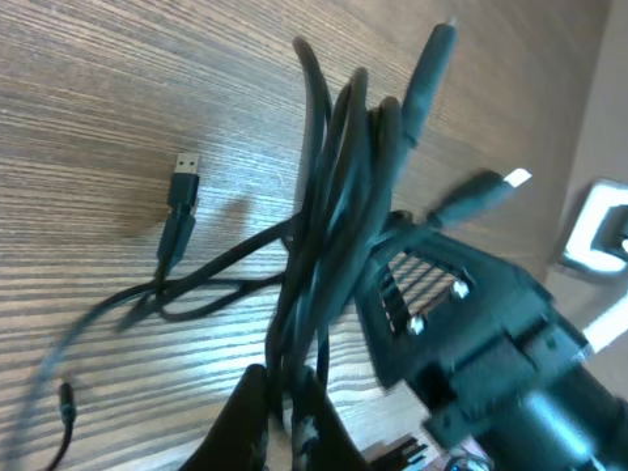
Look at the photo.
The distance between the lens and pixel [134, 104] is 20.1 cm.
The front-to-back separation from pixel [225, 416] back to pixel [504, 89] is 42.7 cm.
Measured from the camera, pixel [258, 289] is 28.5 cm away.
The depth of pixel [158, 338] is 23.7 cm.
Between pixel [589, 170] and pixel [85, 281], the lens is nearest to pixel [85, 281].
